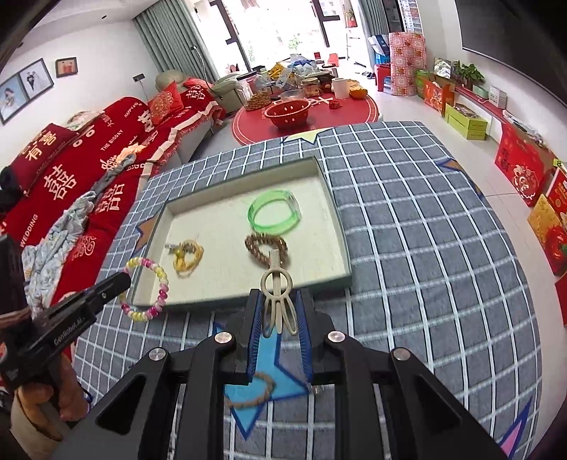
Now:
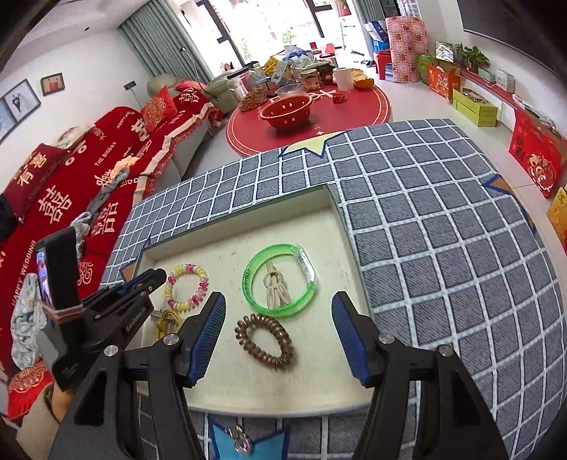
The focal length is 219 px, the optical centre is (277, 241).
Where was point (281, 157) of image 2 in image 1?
[282, 144]
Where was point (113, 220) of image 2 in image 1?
[119, 199]
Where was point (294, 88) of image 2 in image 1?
[296, 94]
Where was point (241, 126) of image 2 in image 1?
[245, 123]
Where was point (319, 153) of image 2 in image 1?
[312, 141]
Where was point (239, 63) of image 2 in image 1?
[244, 65]
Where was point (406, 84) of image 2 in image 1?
[403, 97]
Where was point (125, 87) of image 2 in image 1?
[134, 78]
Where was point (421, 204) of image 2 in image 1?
[383, 174]
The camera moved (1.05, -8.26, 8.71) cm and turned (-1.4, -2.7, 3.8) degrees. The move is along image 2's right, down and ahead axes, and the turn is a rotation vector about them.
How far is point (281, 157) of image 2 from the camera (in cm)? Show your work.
Match in image 1: (282, 144)
Lens distortion: too large to triangulate
Depth by eye ≈ 35.2 cm
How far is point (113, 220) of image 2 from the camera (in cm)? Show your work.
Match in image 1: (119, 199)
Lens distortion: too large to triangulate
Depth by eye ≈ 84.5 cm
